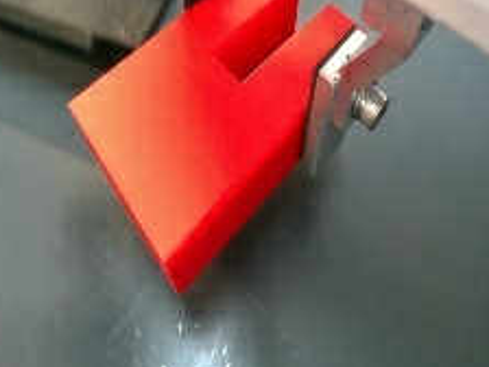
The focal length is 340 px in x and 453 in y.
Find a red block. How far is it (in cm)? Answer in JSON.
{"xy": [199, 125], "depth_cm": 12.8}
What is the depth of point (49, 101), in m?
0.189
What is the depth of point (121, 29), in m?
0.202
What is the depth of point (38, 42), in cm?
21.0
